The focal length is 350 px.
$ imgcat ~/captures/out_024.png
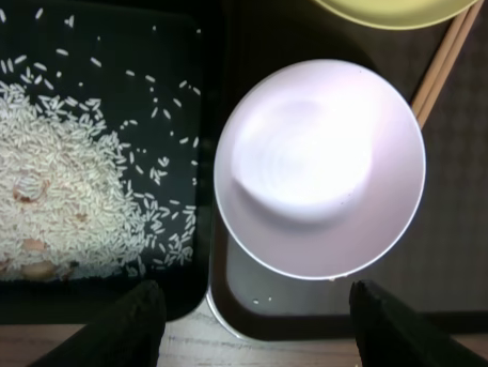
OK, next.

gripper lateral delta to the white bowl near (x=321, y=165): 0.045 m to the right
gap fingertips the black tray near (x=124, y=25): 0.180 m
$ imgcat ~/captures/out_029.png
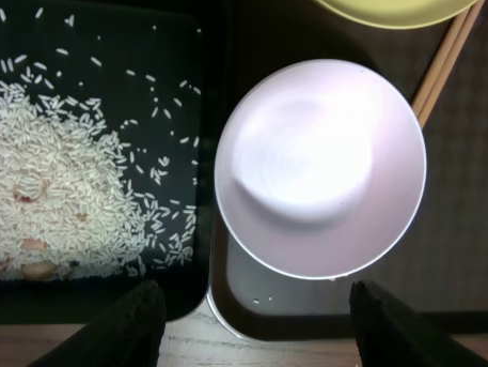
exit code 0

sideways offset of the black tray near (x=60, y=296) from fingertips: 0.115 m to the left
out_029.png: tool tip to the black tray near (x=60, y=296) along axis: 0.081 m
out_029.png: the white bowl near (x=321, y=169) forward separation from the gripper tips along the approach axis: 0.139 m
